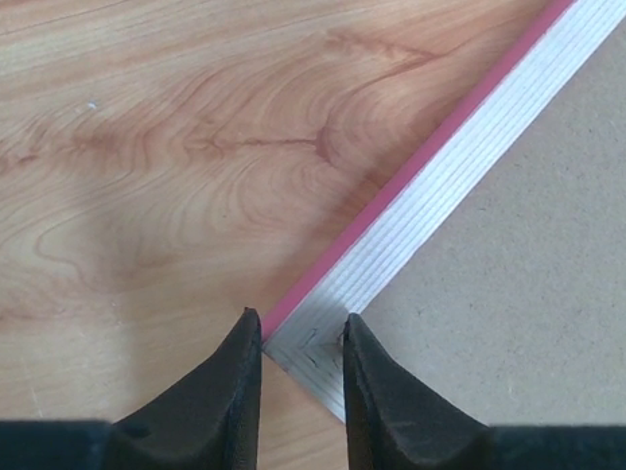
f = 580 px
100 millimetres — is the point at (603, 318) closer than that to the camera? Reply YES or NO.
NO
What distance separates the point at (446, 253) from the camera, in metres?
Around 0.168 metres
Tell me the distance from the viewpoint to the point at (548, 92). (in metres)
Around 0.169 metres
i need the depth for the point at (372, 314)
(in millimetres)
Around 165 millimetres
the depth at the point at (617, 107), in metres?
Around 0.176 metres
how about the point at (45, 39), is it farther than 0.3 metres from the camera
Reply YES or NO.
NO
